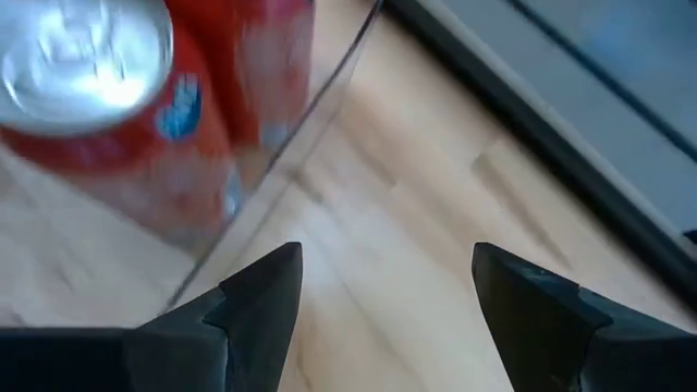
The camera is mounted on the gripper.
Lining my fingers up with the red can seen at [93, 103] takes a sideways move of 8 centimeters to the left.
